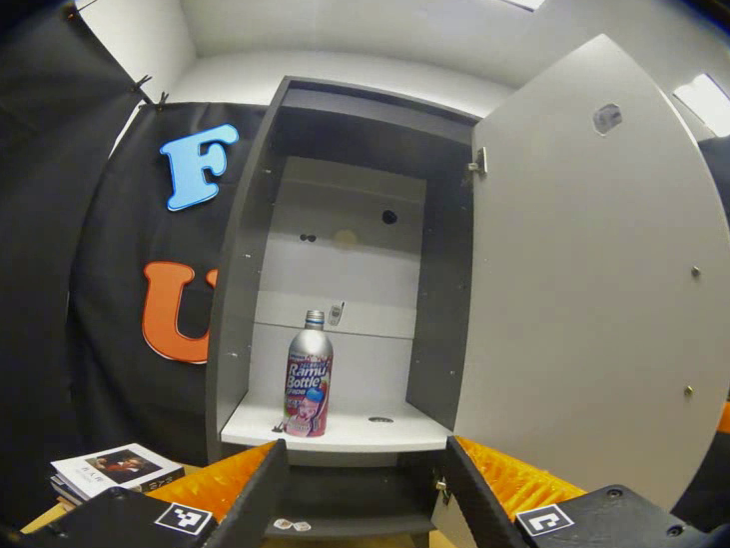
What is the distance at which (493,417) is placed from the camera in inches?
13.21

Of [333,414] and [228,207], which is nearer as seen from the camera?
[333,414]

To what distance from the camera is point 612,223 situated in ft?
0.733

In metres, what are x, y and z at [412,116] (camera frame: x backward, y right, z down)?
(-0.496, 0.080, -0.316)

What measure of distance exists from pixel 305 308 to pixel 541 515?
603 millimetres

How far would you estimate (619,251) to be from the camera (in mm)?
214

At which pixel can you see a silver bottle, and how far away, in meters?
[308, 375], 0.377 meters

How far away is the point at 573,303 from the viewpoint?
0.859 ft

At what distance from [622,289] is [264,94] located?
141.5cm

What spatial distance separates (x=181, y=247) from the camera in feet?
2.562

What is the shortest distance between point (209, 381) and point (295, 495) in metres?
0.325

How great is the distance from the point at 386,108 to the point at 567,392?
0.537 metres

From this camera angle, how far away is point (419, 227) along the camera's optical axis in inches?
29.10

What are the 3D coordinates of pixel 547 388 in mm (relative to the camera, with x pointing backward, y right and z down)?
(-267, 186, 128)

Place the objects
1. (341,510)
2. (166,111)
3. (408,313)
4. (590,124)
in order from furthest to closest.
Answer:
(166,111) > (408,313) > (341,510) > (590,124)

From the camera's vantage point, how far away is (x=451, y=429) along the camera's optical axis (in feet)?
1.381

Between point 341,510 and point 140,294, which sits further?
point 140,294

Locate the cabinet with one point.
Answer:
(240, 269)

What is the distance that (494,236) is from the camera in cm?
41.4
